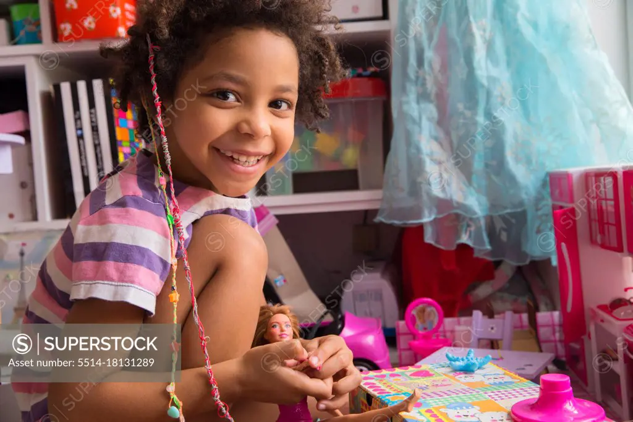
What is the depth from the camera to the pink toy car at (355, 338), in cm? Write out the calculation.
Edges: (299, 328), (388, 347)
True span parallel to the image plane ~ 17.8 cm
Span in pixels = sqrt((388 - 299)**2 + (347 - 328)**2) = 91 px
Focal length ~ 580 px
Distance from the camera = focal length * true span / span in pixels = 580 * 17.8 / 91 = 113.5 cm
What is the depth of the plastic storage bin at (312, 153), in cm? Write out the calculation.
Edges: (260, 186), (381, 185)
True span parallel to the image plane ~ 28.7 cm
Span in pixels = sqrt((381 - 260)**2 + (186 - 185)**2) = 121 px
Distance from the camera = focal length * true span / span in pixels = 580 * 28.7 / 121 = 137.6 cm
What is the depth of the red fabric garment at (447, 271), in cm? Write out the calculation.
Edges: (401, 237), (493, 276)
True span parallel to the image plane ~ 22.7 cm
Span in pixels = sqrt((493 - 401)**2 + (276 - 237)**2) = 100 px
Distance from the camera = focal length * true span / span in pixels = 580 * 22.7 / 100 = 131.7 cm
